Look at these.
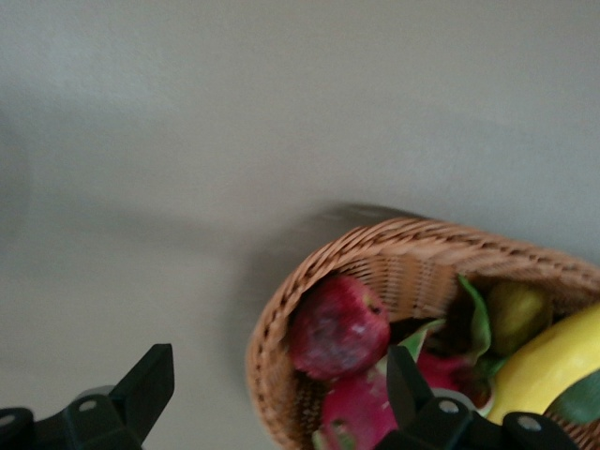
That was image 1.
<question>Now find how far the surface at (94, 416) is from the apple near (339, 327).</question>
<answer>17.8 cm</answer>
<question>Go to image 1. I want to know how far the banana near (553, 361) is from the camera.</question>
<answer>26.2 cm</answer>
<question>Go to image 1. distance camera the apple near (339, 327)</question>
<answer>25.8 cm</answer>
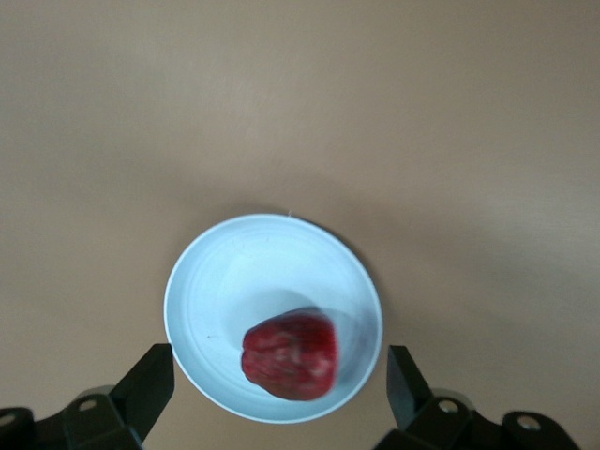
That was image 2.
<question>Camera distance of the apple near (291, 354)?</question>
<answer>28.9 cm</answer>
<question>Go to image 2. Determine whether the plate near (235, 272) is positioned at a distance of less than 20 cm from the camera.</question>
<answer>nope</answer>
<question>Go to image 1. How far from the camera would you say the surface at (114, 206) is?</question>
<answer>30.5 cm</answer>
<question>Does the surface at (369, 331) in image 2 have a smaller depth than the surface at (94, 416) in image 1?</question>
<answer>nope</answer>
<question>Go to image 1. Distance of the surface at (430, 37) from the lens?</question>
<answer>29.0 cm</answer>
